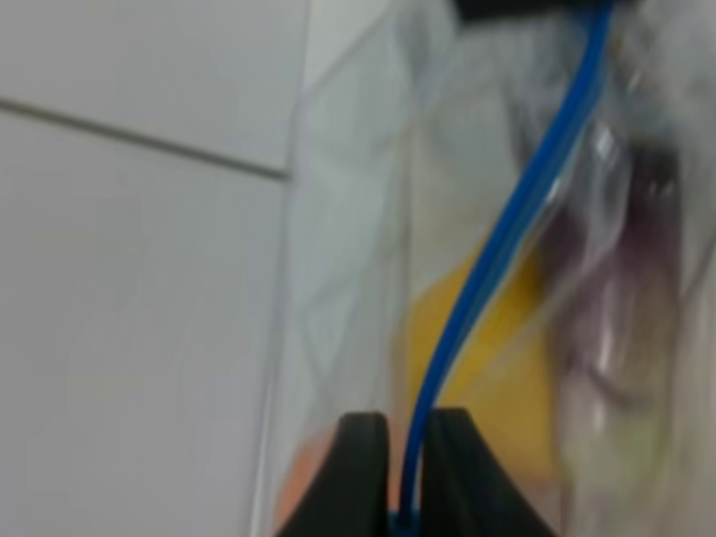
What's the 3D distance pixel (252, 472) to pixel (92, 514), in inches? Tell me briefly.

Approximately 4.0 in.

Estimate, in the real 3D scene, the distance from pixel (124, 64) to pixel (146, 41). (Unit: inches) Tell me briefly.

About 0.9 in.

Q: distance between pixel (324, 223) and pixel (477, 493), in inches? Tell me briefly.

That's roughly 17.5 in.

